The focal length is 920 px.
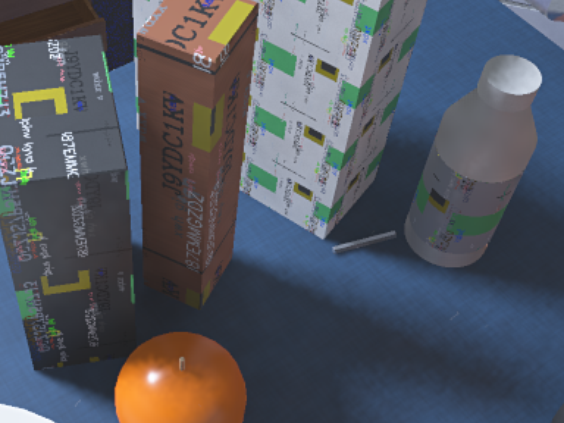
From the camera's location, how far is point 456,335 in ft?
1.874

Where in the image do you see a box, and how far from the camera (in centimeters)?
(62, 197), 40.7 centimeters

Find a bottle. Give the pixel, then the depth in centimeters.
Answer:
[475, 165], 52.7 centimeters

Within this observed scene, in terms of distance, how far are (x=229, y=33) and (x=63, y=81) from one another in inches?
3.35

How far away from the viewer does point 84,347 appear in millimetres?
516

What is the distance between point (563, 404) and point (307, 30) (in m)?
0.253

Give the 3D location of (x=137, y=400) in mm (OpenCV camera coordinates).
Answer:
(-73, 96, 460)

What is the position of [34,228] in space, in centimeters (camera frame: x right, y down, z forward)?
(-11.5, 0.8, 42.0)

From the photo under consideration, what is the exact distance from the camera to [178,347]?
473 millimetres

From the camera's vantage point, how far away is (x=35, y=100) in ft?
1.391

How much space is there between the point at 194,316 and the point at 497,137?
0.664ft

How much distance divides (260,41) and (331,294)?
0.164 m

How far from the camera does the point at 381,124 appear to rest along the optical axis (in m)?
0.576

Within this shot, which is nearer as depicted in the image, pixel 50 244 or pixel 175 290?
pixel 50 244

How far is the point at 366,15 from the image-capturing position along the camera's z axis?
1.520 feet

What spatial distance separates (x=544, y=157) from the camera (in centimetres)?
66.9

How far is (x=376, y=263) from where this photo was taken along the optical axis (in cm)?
59.8
